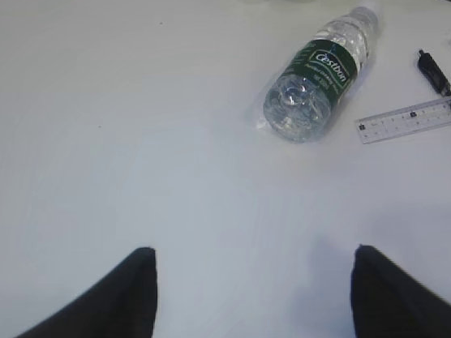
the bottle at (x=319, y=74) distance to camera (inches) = 14.1
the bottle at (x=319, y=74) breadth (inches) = 2.5
